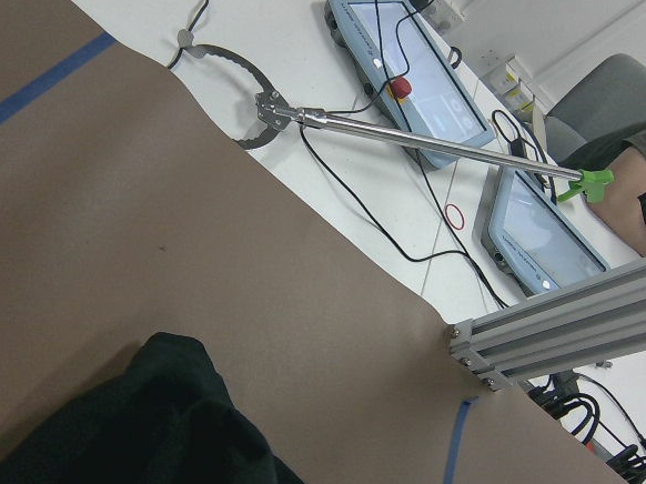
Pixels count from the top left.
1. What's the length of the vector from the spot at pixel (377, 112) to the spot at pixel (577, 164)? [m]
Somewhere around 0.880 m.
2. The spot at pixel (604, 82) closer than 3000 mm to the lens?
yep
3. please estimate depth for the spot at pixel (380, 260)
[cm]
Roughly 62.2 cm.
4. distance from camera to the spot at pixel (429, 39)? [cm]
I'd say 88.0 cm.
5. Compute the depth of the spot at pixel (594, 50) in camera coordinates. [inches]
Its depth is about 82.8 in.
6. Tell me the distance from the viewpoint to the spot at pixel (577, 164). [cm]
Close to 138.1 cm.
